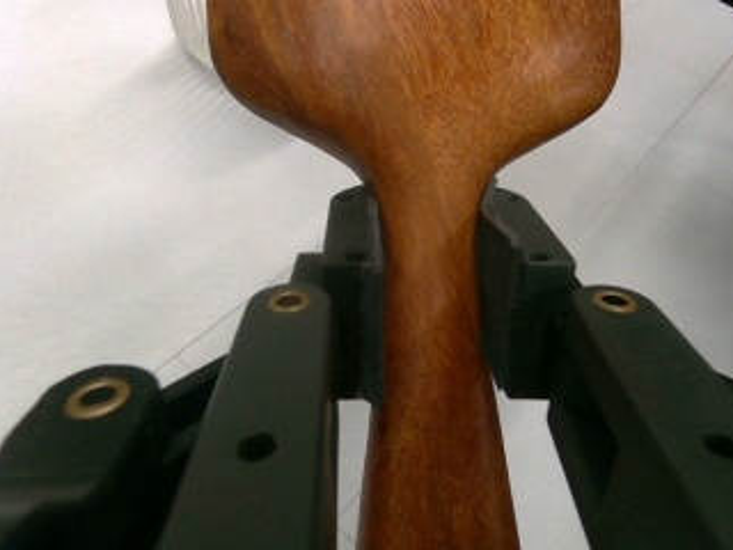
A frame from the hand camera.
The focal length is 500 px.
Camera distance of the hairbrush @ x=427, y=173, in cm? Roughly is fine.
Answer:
Its depth is about 10 centimetres.
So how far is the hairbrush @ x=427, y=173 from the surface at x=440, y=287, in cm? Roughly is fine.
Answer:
About 2 centimetres, straight-line.
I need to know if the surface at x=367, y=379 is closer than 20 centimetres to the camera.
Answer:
yep
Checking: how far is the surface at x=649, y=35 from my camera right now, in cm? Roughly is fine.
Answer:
It's roughly 40 centimetres from the lens.
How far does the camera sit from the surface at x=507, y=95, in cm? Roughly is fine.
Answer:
About 10 centimetres from the camera.
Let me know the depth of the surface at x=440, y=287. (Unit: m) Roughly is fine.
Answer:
It's about 0.10 metres away.
